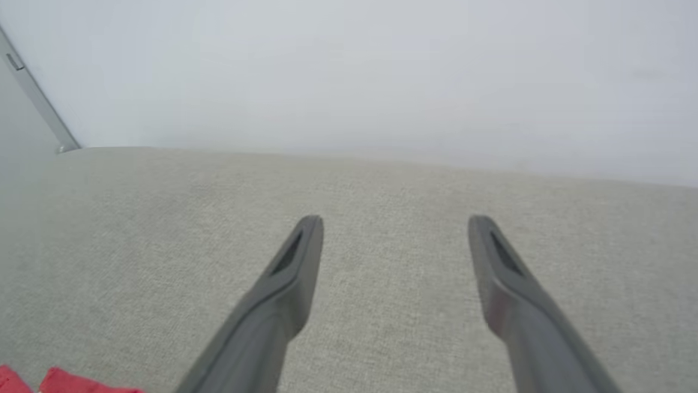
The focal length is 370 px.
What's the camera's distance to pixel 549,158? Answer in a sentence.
Looking through the camera, pixel 549,158 is about 0.555 m away.
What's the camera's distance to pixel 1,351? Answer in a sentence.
Looking through the camera, pixel 1,351 is about 0.313 m away.
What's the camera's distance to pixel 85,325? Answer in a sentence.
Looking through the camera, pixel 85,325 is about 0.317 m away.
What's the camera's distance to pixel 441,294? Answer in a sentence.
Looking through the camera, pixel 441,294 is about 0.280 m away.
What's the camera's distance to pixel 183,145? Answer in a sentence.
Looking through the camera, pixel 183,145 is about 0.859 m away.
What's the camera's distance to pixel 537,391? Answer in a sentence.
Looking through the camera, pixel 537,391 is about 0.061 m away.
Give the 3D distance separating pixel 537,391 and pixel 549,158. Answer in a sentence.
The actual distance between pixel 537,391 and pixel 549,158 is close to 0.579 m.
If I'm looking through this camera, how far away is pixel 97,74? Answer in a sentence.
The distance between the lens and pixel 97,74 is 0.823 m.
